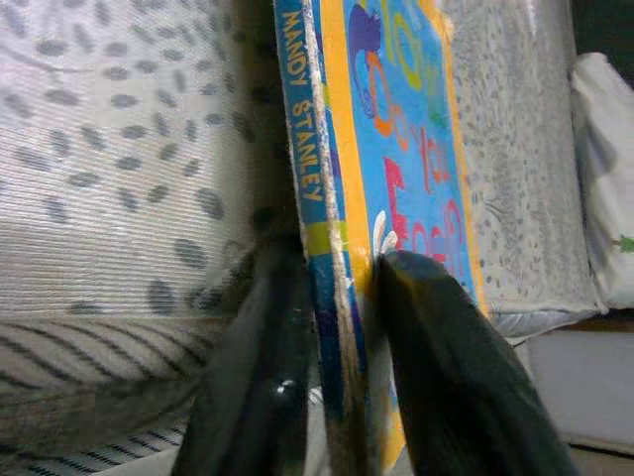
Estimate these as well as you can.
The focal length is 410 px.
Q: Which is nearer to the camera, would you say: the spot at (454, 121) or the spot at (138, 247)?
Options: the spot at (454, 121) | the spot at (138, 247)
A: the spot at (138, 247)
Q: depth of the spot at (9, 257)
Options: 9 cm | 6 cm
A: 6 cm
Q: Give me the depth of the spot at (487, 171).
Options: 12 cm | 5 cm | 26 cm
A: 26 cm
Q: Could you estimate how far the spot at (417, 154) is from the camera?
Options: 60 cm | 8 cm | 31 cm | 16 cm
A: 16 cm
